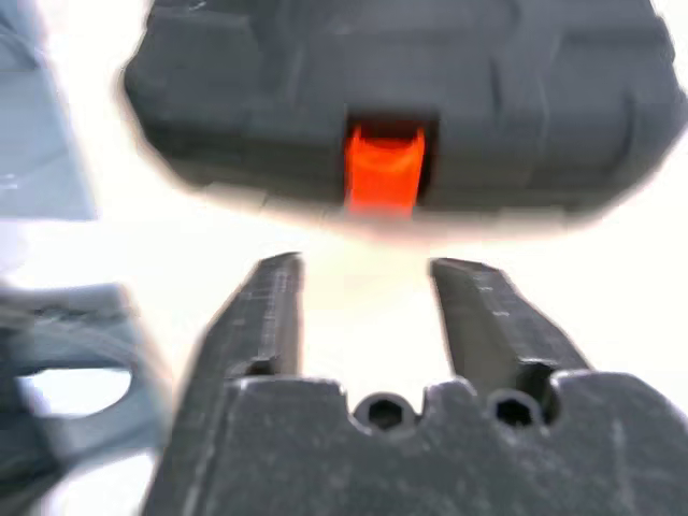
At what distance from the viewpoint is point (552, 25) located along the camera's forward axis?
175 mm

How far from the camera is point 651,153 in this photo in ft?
0.53

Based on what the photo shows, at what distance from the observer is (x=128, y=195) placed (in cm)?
22.6

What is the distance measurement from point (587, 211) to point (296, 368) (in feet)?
0.57

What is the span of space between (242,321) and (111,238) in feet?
0.58

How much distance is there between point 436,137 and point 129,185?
0.541ft

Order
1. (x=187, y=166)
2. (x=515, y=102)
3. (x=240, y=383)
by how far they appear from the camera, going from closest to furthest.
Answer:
(x=240, y=383)
(x=515, y=102)
(x=187, y=166)

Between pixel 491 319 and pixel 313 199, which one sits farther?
pixel 313 199

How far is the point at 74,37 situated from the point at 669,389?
1.281 ft

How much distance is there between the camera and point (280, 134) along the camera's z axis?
0.16 meters

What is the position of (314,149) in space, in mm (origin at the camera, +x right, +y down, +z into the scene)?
(-9, -41, 166)

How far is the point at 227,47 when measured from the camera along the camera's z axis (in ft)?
0.59

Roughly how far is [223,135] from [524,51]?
12.5 cm

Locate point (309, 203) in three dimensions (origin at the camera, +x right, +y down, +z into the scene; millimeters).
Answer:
(-14, -25, 200)

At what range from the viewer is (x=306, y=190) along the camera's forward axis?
7.36 inches

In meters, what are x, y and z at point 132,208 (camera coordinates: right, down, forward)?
(-0.108, -0.025, 0.222)

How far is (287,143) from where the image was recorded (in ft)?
0.54

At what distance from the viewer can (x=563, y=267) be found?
20.5cm

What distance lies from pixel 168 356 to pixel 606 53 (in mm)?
224

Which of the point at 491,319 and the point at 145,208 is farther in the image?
the point at 145,208

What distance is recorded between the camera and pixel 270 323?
0.07 m

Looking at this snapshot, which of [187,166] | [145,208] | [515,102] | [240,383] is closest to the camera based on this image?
[240,383]

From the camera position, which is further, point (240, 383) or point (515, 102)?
point (515, 102)
